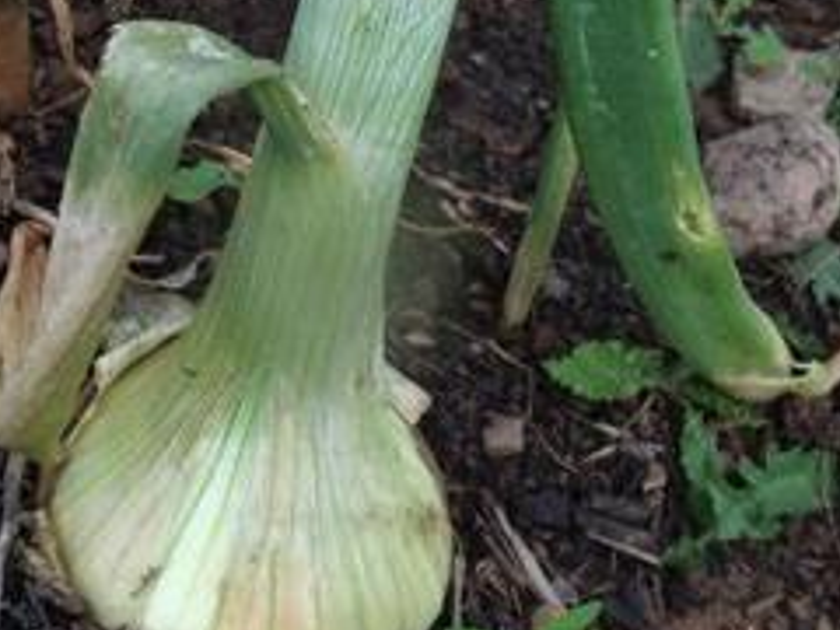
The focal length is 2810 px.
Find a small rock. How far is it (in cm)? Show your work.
Position in the image: (775, 183)
Opposite edges: (726, 232), (834, 134)
Size in the image = √((834 - 726)² + (232 - 134)²) = 146 px
Actual size ≈ 3.8 cm
Distance = focal length × actual size / size in the image = 2810 × 3.8 / 146 = 73.1 cm
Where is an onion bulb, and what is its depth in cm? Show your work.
Position in the image: (250, 530)
Opposite edges: (61, 470), (446, 586)
Size in the image = √((446 - 61)² + (586 - 470)²) = 402 px
Actual size ≈ 8.7 cm
Distance = focal length × actual size / size in the image = 2810 × 8.7 / 402 = 60.8 cm
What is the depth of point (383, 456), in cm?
62.4
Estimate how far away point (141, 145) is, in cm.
54.2
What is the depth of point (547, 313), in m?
0.723
